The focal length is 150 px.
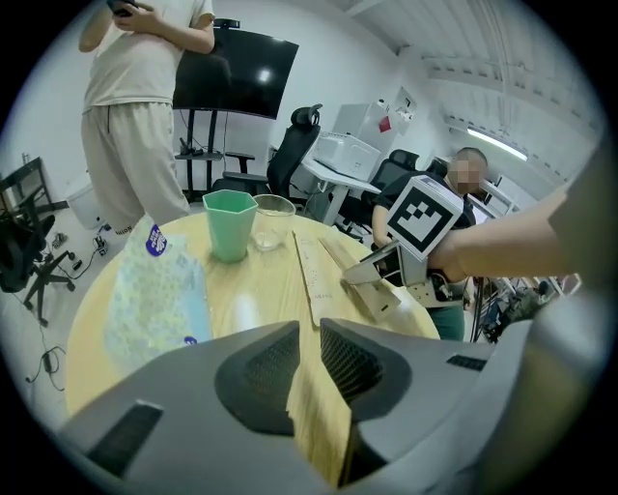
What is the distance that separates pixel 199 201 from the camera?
5.444 ft

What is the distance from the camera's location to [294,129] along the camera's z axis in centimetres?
104.3

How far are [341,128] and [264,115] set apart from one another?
117.5 cm

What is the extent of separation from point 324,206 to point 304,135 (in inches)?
47.86

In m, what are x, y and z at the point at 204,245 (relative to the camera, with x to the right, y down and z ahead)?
(-0.191, -0.002, 0.230)

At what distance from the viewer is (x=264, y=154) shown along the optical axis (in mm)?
1801

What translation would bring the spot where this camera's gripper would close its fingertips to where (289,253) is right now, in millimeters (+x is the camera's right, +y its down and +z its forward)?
(-50, -38, 183)

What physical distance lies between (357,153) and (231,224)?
1.158 metres

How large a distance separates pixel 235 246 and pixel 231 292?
71 millimetres

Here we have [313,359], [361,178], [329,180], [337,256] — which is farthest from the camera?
[361,178]

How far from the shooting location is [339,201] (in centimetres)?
120.4

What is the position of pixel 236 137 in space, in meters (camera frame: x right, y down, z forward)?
(-0.948, -1.405, 1.497)

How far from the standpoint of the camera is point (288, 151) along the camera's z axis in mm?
1028

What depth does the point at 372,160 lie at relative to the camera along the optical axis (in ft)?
3.485

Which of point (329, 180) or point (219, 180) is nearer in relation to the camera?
point (329, 180)

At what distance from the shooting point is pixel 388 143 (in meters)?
1.662

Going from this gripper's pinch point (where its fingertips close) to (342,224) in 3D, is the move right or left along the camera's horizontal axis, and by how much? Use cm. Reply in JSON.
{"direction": "right", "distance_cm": 46.2}

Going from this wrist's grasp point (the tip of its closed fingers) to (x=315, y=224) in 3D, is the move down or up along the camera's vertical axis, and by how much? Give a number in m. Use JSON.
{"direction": "up", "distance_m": 0.114}

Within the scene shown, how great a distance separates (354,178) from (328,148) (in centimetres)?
33.8

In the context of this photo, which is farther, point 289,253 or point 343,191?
point 343,191

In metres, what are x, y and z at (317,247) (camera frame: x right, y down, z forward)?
(0.018, 0.001, 0.335)

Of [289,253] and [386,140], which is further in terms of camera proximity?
[386,140]

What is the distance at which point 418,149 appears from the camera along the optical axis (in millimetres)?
2565

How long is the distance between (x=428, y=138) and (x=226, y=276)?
4.594m

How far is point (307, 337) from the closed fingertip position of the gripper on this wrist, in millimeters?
103

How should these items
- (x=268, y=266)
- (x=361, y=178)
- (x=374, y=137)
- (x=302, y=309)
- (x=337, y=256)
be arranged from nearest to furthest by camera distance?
1. (x=302, y=309)
2. (x=268, y=266)
3. (x=337, y=256)
4. (x=361, y=178)
5. (x=374, y=137)

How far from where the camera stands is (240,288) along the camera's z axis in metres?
0.203
